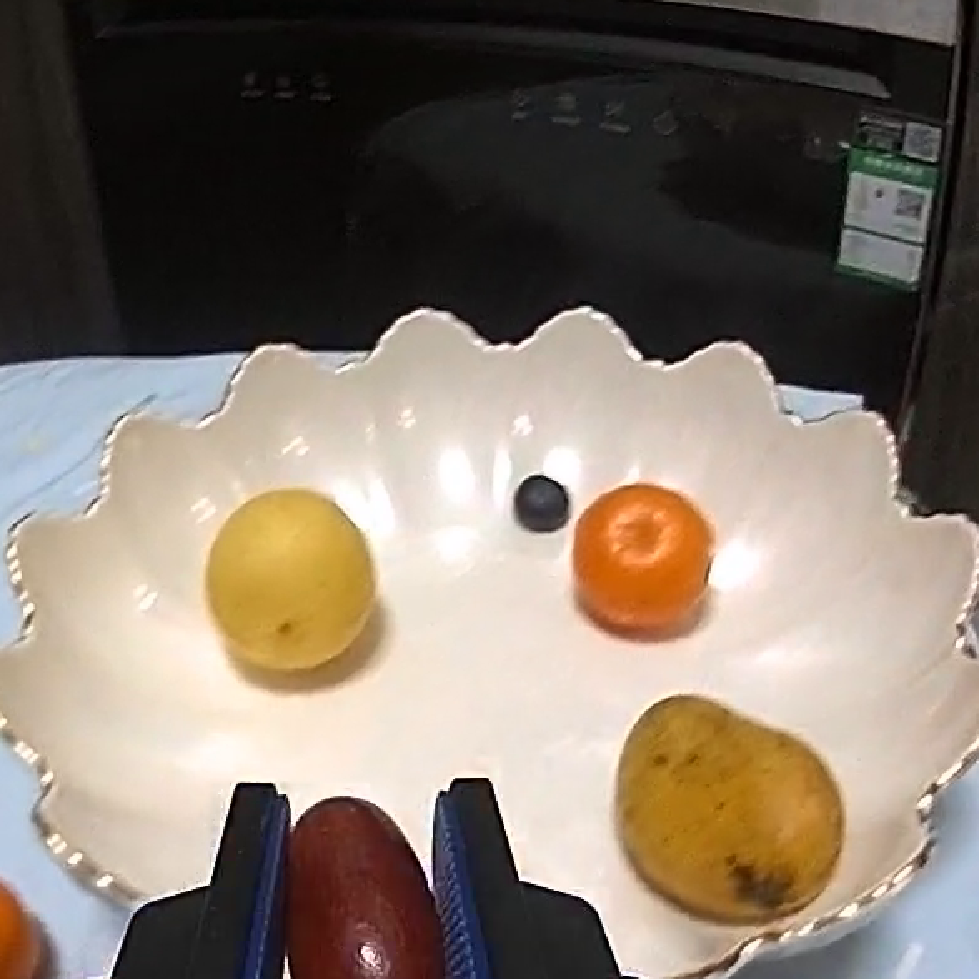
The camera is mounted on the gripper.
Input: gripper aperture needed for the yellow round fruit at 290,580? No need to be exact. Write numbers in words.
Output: Five centimetres
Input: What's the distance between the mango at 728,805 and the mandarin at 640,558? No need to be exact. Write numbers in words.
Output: Eleven centimetres
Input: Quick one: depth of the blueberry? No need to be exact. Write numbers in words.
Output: Thirty-eight centimetres
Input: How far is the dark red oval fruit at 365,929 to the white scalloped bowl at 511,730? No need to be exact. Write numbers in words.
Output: Twenty-one centimetres
